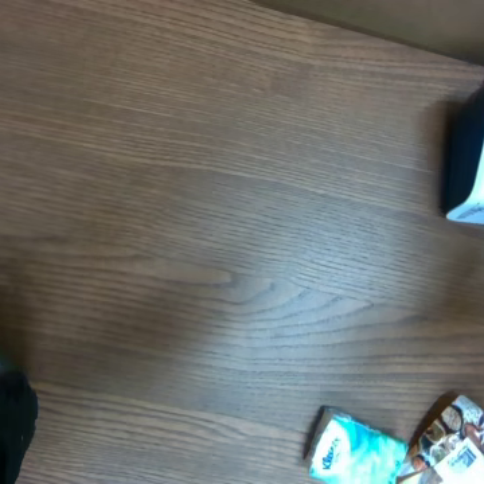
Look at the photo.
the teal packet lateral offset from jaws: Right 8.1 centimeters.
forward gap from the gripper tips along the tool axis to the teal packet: 17.4 centimeters.
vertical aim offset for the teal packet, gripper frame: Down 24.3 centimeters.
